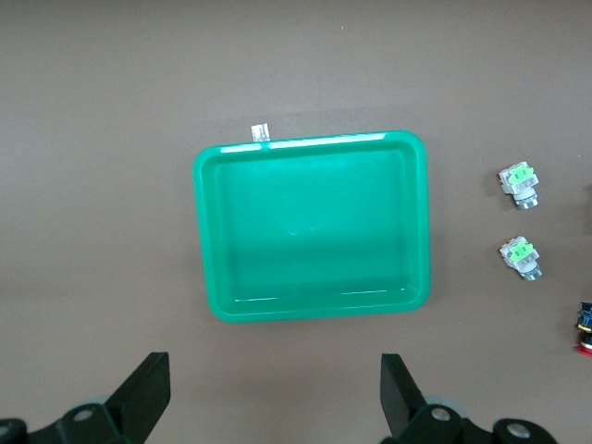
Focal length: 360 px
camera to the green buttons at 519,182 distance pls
51.6 centimeters
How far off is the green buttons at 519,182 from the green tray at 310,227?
31.1 centimeters
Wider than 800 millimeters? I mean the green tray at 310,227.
no
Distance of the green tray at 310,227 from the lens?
54.7 centimeters
